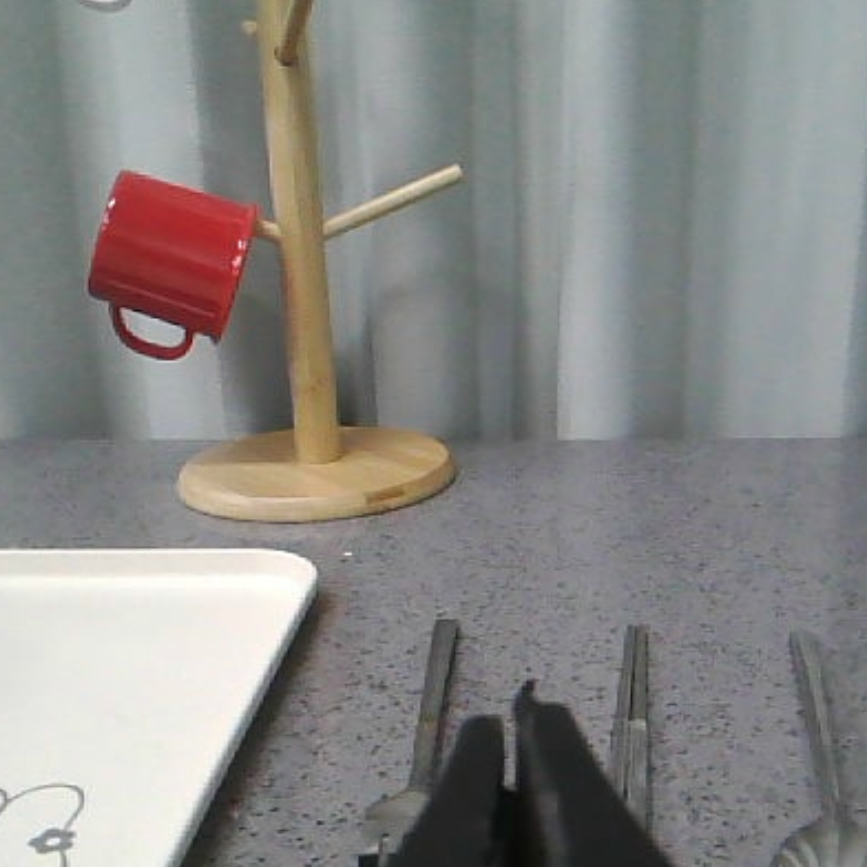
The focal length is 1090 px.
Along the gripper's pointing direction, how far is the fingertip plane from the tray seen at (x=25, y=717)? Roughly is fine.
21 centimetres

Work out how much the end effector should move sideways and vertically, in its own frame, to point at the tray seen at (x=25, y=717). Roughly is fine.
16 centimetres left, 12 centimetres down

